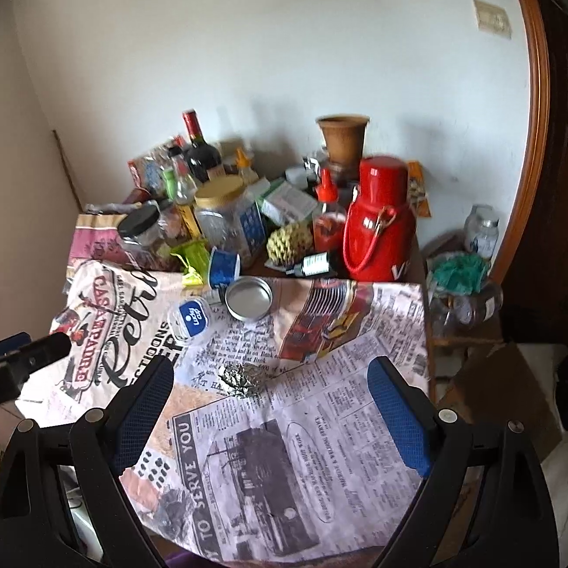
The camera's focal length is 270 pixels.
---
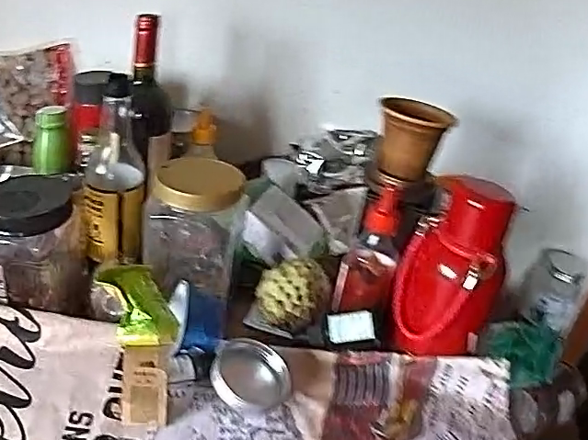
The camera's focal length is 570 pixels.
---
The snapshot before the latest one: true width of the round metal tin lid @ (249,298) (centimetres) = 7.7
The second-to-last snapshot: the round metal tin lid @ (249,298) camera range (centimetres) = 43.1
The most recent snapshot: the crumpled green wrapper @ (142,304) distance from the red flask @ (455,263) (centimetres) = 29.8
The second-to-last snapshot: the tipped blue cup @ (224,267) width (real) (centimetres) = 5.2
